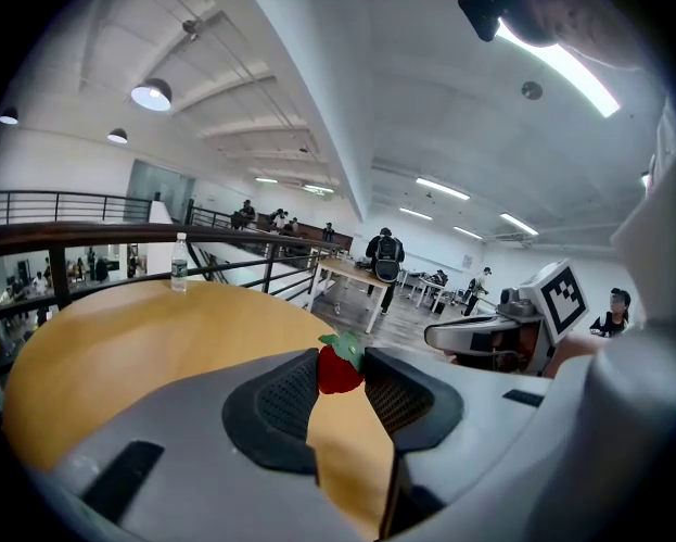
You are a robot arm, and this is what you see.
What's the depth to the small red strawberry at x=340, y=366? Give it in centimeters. 9.4 cm.
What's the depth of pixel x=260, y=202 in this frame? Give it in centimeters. 610.2 cm.
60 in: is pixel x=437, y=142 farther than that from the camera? Yes.
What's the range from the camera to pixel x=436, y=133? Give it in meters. 2.287 m.
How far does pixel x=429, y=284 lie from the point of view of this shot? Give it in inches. 157.2 in.
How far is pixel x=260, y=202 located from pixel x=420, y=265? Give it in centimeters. 667.1 cm.
